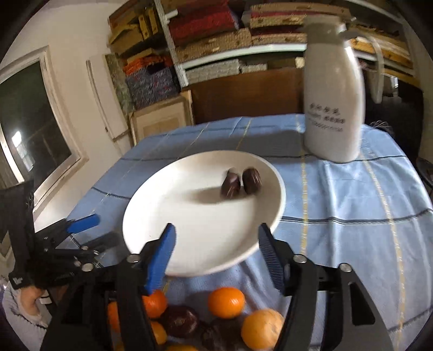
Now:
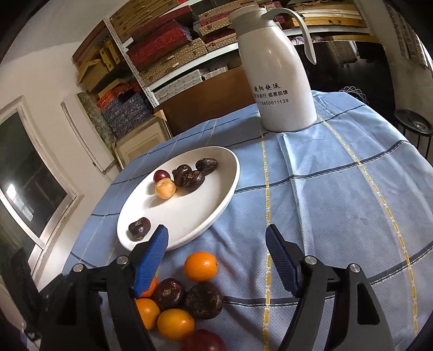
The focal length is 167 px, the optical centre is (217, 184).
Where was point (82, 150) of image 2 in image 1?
[97, 113]
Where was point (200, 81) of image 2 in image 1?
[236, 72]
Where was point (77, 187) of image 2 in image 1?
[83, 149]
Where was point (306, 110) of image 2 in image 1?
[353, 144]
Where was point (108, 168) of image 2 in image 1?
[119, 136]
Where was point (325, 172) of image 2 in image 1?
[362, 222]
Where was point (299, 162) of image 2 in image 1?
[339, 202]
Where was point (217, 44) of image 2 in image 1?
[264, 40]
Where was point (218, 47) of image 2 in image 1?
[264, 43]
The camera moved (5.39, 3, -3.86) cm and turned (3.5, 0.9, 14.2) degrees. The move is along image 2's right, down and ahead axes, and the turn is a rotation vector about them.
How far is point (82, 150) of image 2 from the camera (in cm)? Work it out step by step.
In image 1: (97, 113)
Lens distortion: too large to triangulate
Depth by eye ≈ 108.6 cm
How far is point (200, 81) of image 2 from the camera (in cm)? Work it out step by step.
In image 1: (236, 72)
Lens distortion: too large to triangulate
Depth by eye ≈ 102.8 cm
